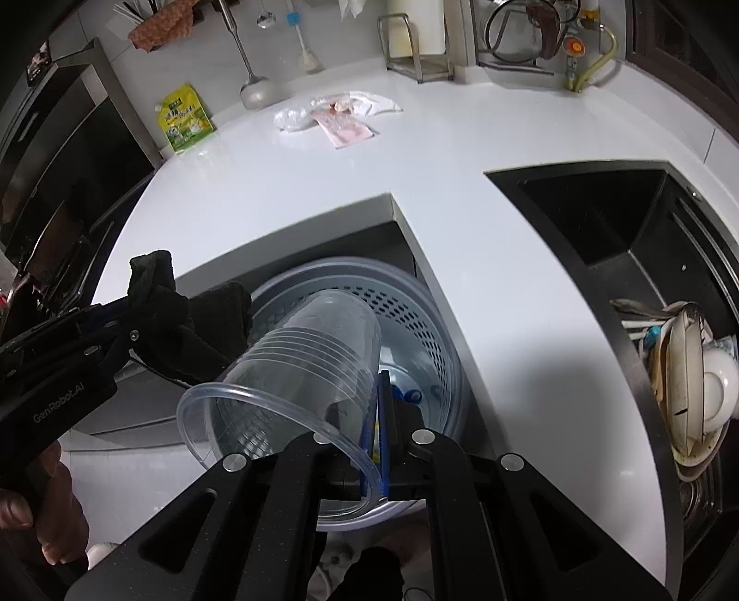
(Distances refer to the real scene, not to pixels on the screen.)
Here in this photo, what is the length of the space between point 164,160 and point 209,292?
2.453 ft

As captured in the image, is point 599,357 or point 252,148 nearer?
point 599,357

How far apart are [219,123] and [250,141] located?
30.3 centimetres

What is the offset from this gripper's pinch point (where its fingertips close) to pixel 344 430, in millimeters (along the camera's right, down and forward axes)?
(-9, -1, -47)

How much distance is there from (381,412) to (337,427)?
0.071 ft

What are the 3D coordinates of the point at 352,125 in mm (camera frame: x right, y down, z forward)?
(-26, -264, 329)

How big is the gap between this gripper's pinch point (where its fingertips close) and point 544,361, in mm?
102

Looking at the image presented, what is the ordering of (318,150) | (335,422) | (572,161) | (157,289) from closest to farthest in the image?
(335,422), (157,289), (572,161), (318,150)

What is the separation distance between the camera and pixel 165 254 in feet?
0.392

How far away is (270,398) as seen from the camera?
3.11 inches

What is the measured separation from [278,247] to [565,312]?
252 mm

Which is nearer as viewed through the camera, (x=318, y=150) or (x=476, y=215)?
(x=476, y=215)

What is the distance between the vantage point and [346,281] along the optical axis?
12.07 inches

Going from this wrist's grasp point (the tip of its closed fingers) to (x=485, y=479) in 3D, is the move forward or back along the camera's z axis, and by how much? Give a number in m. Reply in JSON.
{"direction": "back", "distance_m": 0.061}

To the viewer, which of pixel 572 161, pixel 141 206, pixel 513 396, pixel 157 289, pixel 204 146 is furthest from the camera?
pixel 204 146

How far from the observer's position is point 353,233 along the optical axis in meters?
0.282

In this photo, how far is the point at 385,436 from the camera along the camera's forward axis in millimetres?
85

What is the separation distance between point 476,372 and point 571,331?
0.070 metres

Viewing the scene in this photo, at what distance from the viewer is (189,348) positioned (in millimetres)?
124

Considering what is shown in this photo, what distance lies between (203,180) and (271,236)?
0.839 feet

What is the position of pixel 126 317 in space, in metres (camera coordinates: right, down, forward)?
(-0.116, 0.001, 0.097)

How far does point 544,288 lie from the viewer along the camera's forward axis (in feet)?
0.543

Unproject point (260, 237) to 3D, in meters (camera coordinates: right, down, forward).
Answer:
(-0.105, -0.073, 0.247)

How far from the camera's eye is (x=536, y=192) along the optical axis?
0.232 metres

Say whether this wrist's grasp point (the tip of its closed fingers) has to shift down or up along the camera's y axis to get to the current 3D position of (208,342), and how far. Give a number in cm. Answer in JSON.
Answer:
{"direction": "up", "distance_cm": 2.0}

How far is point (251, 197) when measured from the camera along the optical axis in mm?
288

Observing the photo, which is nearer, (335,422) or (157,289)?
(335,422)
